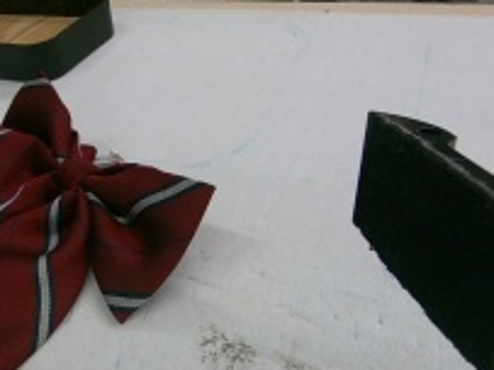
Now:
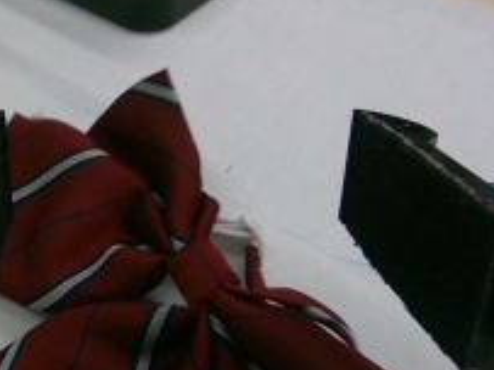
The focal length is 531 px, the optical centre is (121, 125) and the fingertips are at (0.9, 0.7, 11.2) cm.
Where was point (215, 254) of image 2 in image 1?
[83, 159]
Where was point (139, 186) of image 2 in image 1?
[34, 140]
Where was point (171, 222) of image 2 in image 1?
[55, 150]
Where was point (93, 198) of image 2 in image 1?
[6, 156]
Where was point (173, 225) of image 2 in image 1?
[57, 151]
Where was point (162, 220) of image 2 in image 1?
[50, 153]
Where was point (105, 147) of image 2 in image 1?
[12, 127]
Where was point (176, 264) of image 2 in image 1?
[61, 172]
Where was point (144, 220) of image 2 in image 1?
[40, 158]
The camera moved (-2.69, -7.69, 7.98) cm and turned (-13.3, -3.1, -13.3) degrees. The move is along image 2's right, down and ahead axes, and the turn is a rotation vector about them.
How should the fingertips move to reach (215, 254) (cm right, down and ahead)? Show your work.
Same point in image 1: (83, 159)
Lens distortion: small
Corrected for the turn = (83, 159) rotated by (13.3, 3.1, 13.3) degrees = (119, 30)
Disparity in y = 30 − 254 = -224 px
Pixels from centre = 30 − 125 = -95 px
Depth = (focal length × move down − pixels from centre × move ahead) ÷ disparity = (531 × (-7.69) − (-95) × 7.98) ÷ (-224) = (-4083.39 − (-758.1)) ÷ (-224) = -3325.29 ÷ (-224) = 14.8 cm
Right of the camera = (x − centre x) × depth ÷ focal length = (215 − 121) × 14.8 ÷ 531 = 2.6 cm
Down from the camera = (y − centre y) × depth ÷ focal length = (254 − 125) × 14.8 ÷ 531 = 3.6 cm
Offset = (right, down, depth) − fingertips = (2.6, 3.6, 14.8) − (0.9, 0.7, 11.2) = (1.7, 2.9, 3.6) cm
Between the fingers? no
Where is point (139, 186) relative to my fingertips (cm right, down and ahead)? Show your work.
Same point in image 1: (34, 140)
Lens distortion: small
Corrected for the turn = (34, 140) rotated by (13.3, 3.1, 13.3) degrees = (75, -1)
Disparity in y = -1 − 186 = -187 px
Pixels from centre = -1 − 125 = -126 px
Depth = (focal length × move down − pixels from centre × move ahead) ÷ disparity = (531 × (-7.69) − (-126) × 7.98) ÷ (-187) = (-4083.39 − (-1005.48)) ÷ (-187) = -3077.91 ÷ (-187) = 16.5 cm
Right of the camera = (x − centre x) × depth ÷ focal length = (139 − 121) × 16.5 ÷ 531 = 0.6 cm
Down from the camera = (y − centre y) × depth ÷ focal length = (186 − 125) × 16.5 ÷ 531 = 1.9 cm
Offset = (right, down, depth) − fingertips = (0.6, 1.9, 16.5) − (0.9, 0.7, 11.2) = (-0.3, 1.2, 5.3) cm
Between the fingers? no
